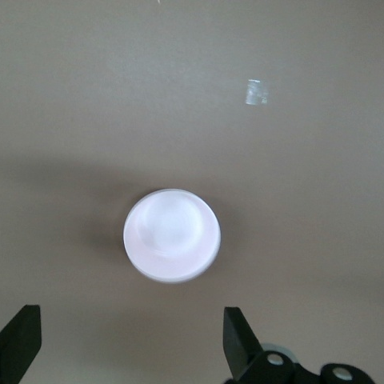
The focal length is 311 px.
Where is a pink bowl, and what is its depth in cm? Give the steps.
Pixel: (171, 235)
Edge pixels: (122, 236), (220, 236)
Span in the image = 220 - 122 = 98 px
True span ≈ 12.9 cm
Depth = focal length * true span / span in the image = 311 * 12.9 / 98 = 40.9 cm
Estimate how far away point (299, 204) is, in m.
0.424
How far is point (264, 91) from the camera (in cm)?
38.6
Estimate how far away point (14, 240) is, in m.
0.427
